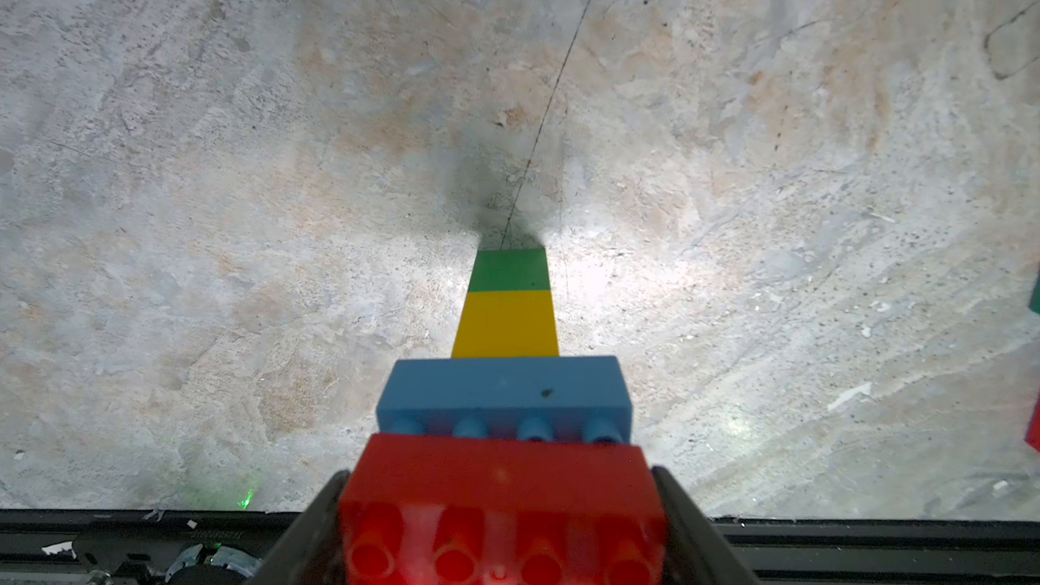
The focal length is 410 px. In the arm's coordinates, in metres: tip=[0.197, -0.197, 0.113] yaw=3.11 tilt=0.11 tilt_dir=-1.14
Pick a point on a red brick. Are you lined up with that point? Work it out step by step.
Red brick: at (496, 549)
Where the gripper would land: (501, 485)
Offset right in the picture ≈ 0.000 m
Offset up in the picture ≈ 0.005 m, after correcting for the viewing angle (in raw pixels, the point is below the landing spot)
Picture right, in the arm's axes = (cos(yaw), sin(yaw)) = (cos(3.11), sin(3.11)) = (-1.000, 0.032)
Picture up, in the arm's axes = (-sin(yaw), cos(yaw)) = (-0.032, -1.000)
Move = offset right * picture right + offset up * picture up = 0.000 * (-1.000, 0.032) + 0.005 * (-0.032, -1.000) = (0.000, -0.005) m
New position = tip + move = (0.197, -0.197) + (0.000, -0.005) = (0.197, -0.202) m
Distance to move = sqrt(0.000^2 + (-0.005)^2) = 0.005 m
Lined up (within 0.02 m)? 0.005 < 0.02, so yes
